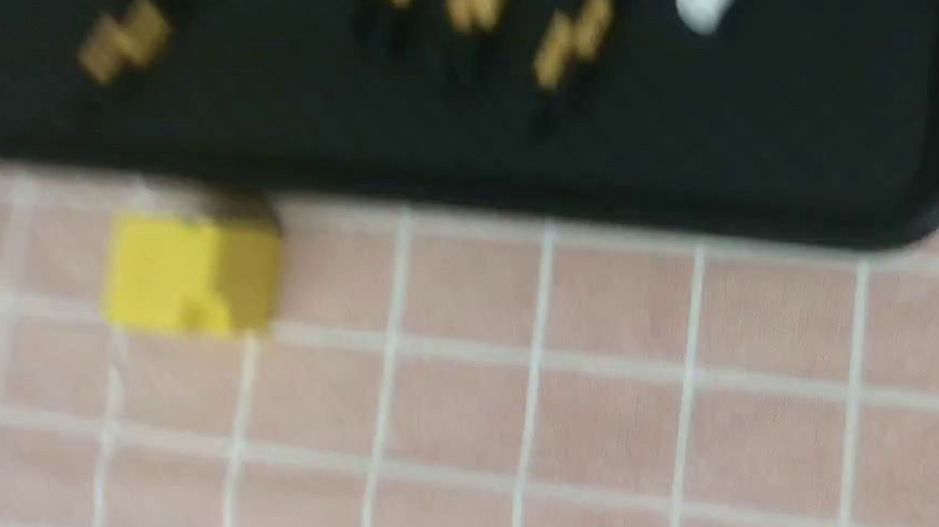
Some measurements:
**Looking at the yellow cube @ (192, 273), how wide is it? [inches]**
About 1.4 inches.

